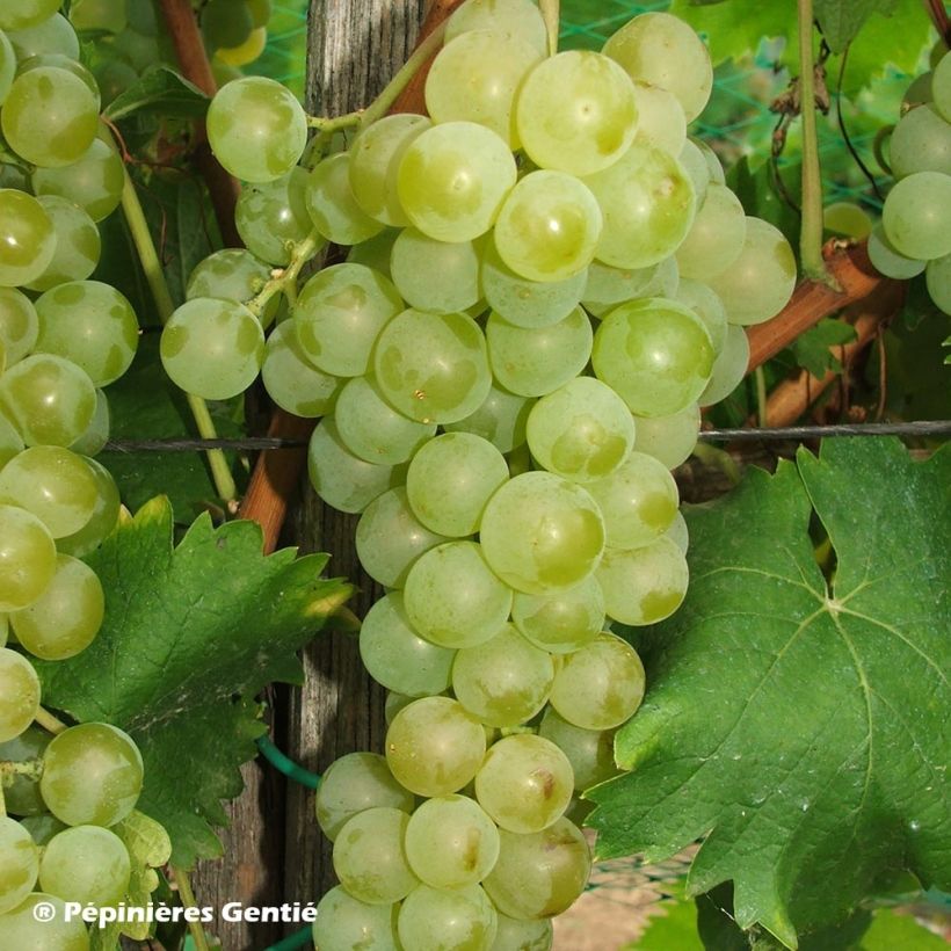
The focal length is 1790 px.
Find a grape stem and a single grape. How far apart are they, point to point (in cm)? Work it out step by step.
Grape stem: pixel (164, 314), depth ≈ 31.4 cm
Single grape: pixel (576, 113), depth ≈ 23.7 cm
Gap in the image plane ≈ 7.1 cm
Depth gap = 31.4 − 23.7 = 7.7 cm
Straight-line distance = √(gap in the image plane² + depth gap²) = √(7.1² + 7.7²) = 10.5 cm
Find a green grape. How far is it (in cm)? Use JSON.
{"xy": [643, 207], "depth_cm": 24.4}
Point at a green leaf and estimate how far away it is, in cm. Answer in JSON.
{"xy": [193, 658], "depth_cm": 29.3}
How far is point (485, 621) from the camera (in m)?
0.26
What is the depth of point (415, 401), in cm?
25.3
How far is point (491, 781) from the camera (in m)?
0.26
